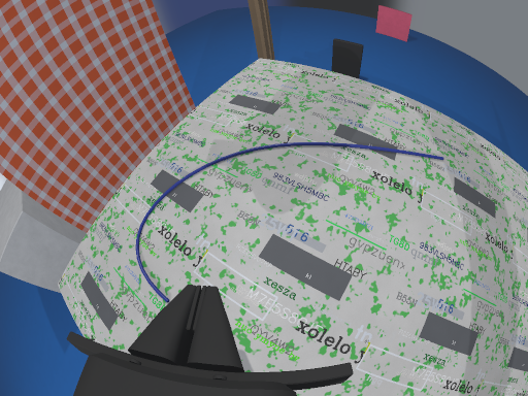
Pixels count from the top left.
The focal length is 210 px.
how far do I still have to push forward to be even with point (376, 217)
No need to be exact.
Answer:
0.07 metres
Operator question: is point (376, 217) on the right of the gripper?
Answer:
Yes
How far apart are the jaw tips and point (227, 270)? No need to be exact.
Answer:
0.06 metres
how far left or right do the fingers have to go to be in line with point (164, 160)
No need to be exact.
Answer:
Left 0.09 metres
Ignoring left-right and up-down, how far ahead of the fingers along the approach axis is point (164, 160)? No need to be exact.
Answer:
0.17 metres
